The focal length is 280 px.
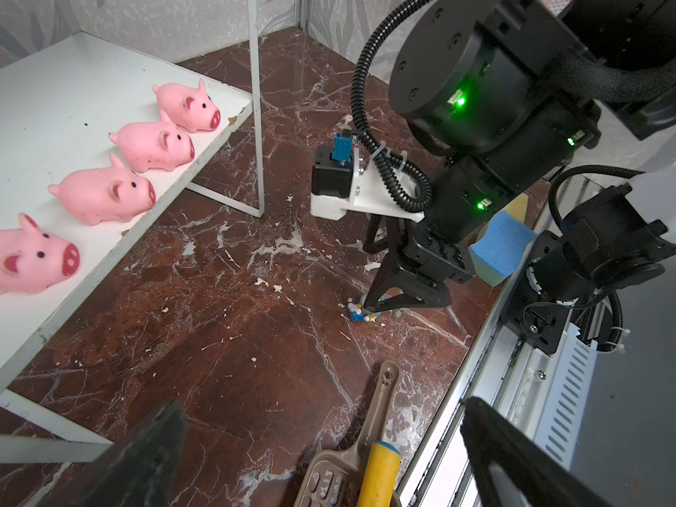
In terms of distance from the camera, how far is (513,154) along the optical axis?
0.610 ft

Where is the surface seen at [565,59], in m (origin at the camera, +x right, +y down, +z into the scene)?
(0.109, -0.087, 0.142)

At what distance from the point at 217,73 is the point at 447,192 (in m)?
0.567

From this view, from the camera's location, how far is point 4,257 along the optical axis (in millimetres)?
128

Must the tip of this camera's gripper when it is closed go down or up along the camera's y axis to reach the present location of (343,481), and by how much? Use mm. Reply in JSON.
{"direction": "down", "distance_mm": 146}

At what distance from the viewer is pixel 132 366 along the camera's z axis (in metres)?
0.279

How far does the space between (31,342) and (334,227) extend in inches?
12.92

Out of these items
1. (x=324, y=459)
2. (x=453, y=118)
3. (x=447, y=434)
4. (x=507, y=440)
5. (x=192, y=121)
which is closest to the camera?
(x=507, y=440)

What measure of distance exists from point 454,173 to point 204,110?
0.648 ft

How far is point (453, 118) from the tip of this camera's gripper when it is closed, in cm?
14.6

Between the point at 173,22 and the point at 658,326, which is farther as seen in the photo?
the point at 173,22

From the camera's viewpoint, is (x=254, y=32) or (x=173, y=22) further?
(x=173, y=22)

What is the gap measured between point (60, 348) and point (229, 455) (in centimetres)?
20.0

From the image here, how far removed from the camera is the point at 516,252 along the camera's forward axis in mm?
417

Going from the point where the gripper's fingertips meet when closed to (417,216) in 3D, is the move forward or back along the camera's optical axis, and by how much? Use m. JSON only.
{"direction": "forward", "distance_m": 0.129}

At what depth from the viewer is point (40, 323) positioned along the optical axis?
0.139m

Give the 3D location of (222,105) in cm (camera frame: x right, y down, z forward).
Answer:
(-10.7, -12.7, 25.6)

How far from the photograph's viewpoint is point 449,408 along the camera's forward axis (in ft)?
1.049

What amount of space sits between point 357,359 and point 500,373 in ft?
0.572

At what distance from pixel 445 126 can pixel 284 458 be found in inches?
11.37

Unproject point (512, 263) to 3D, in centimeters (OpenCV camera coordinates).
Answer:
(23.8, 1.2, 40.4)

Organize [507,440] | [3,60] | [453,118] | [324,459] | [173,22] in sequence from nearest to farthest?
1. [507,440]
2. [453,118]
3. [324,459]
4. [3,60]
5. [173,22]

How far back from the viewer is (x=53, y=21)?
42.1cm

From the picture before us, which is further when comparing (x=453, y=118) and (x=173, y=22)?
(x=173, y=22)

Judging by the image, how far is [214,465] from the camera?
0.829 feet

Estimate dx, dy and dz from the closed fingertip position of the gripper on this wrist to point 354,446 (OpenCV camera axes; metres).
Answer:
(0.020, 0.115, 0.169)

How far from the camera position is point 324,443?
27.9 centimetres
